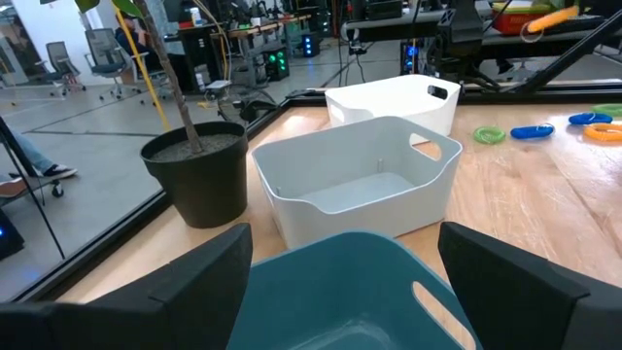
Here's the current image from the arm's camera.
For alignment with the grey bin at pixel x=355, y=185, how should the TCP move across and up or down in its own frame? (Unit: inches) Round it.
2 in to the right / 4 in down.
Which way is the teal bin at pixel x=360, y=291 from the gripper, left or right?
Right.
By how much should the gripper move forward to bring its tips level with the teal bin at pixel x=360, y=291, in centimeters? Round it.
Roughly 9 cm.
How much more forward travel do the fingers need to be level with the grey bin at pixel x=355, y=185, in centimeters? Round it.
Roughly 30 cm.
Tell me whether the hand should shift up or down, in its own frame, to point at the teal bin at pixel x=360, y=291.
Down.
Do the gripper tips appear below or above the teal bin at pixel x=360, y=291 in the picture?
Above.
